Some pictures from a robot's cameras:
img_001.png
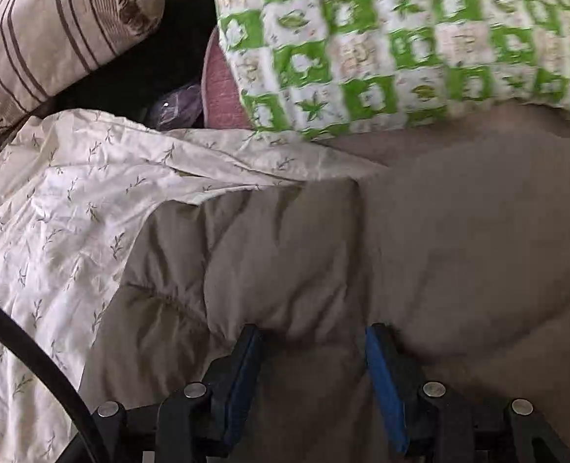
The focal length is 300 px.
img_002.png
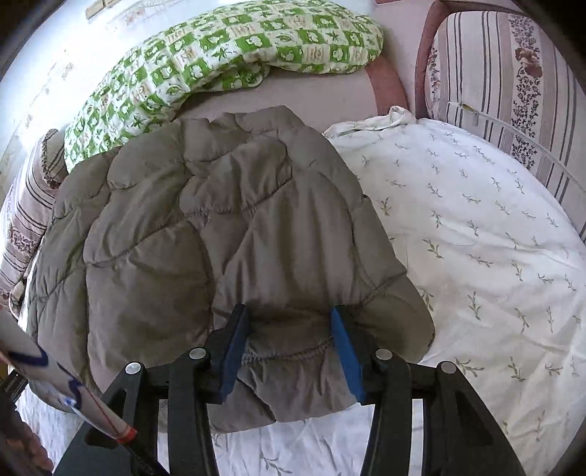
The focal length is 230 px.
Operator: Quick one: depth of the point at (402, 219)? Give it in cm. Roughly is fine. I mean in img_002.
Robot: 21 cm
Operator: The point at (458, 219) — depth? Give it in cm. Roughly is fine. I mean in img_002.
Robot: 19 cm
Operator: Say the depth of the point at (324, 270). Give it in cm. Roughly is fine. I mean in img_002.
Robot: 11 cm
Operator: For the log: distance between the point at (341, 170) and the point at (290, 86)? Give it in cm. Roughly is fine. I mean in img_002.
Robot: 31 cm
